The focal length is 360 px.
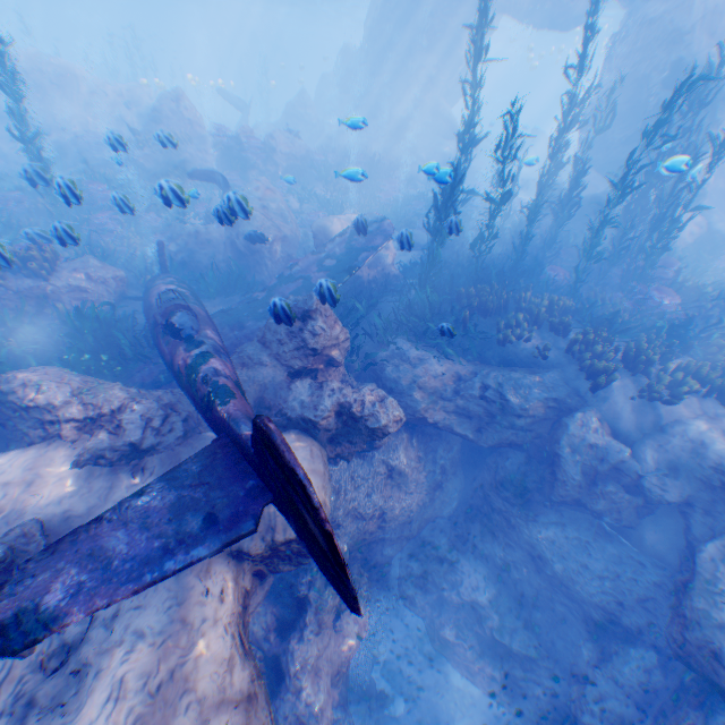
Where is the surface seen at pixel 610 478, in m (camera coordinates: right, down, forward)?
(5.81, 2.73, 8.52)

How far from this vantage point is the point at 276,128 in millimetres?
29688

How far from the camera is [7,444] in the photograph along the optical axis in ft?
21.7

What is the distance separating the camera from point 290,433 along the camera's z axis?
22.4 ft

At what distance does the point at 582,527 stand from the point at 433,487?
379 centimetres

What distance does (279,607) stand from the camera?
22.5 feet

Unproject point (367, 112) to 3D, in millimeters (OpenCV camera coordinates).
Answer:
(418, -20500, 29750)

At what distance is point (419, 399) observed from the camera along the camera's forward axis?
8945 millimetres

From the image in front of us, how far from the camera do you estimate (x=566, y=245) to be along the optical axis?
16.1 meters

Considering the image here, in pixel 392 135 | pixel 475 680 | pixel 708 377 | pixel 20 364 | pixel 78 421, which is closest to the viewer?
pixel 78 421

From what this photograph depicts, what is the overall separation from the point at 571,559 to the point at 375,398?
6875 millimetres

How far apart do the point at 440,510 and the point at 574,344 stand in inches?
231

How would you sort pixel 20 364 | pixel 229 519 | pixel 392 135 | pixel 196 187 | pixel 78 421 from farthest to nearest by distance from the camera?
pixel 392 135
pixel 196 187
pixel 20 364
pixel 78 421
pixel 229 519

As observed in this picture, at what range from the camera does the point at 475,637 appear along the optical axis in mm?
10172

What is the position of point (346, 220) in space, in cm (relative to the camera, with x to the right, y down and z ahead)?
(-60, -516, 1316)

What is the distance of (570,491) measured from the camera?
885 cm

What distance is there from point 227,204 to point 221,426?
5214 mm

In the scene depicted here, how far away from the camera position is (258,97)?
53.7 m

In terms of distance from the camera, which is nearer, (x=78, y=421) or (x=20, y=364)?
(x=78, y=421)

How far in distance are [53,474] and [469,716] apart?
52.2 feet

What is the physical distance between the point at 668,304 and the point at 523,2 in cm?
2124

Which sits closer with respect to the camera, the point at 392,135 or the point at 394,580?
the point at 394,580

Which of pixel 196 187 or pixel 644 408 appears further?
pixel 196 187
